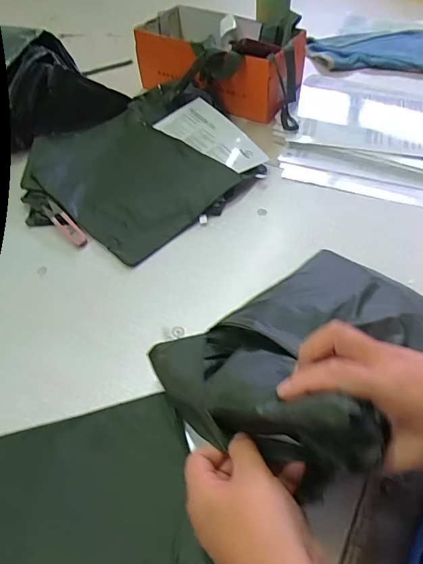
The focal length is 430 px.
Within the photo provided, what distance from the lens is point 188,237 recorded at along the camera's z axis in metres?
0.604

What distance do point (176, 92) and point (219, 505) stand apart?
0.714 m

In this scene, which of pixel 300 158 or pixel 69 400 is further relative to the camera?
pixel 300 158

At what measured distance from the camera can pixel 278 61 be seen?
0.706 m

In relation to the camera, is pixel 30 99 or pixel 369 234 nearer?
pixel 369 234

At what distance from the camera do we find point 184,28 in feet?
2.841

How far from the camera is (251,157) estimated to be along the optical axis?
0.683 metres

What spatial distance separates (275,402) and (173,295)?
0.941 feet

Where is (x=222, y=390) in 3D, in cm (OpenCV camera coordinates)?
(0.9, 8.6, 33.6)

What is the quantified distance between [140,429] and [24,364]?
0.170m

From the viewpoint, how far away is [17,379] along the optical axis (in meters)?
0.490

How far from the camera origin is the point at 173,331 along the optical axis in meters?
0.514

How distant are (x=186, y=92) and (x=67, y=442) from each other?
624mm

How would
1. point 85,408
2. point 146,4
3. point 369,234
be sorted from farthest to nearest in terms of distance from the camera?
1. point 146,4
2. point 369,234
3. point 85,408

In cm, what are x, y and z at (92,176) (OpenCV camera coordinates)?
(-19.1, -16.9, 68.6)

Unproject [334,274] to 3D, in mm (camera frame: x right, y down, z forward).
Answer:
(137, -8, 472)

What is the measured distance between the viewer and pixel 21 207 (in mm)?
655

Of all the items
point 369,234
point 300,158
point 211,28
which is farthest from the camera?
point 211,28

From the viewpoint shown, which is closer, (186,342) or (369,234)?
(186,342)

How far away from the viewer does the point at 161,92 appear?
802mm

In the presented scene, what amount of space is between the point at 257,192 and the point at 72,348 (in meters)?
0.355

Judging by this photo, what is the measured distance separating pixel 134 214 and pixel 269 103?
342mm

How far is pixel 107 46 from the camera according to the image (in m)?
1.111
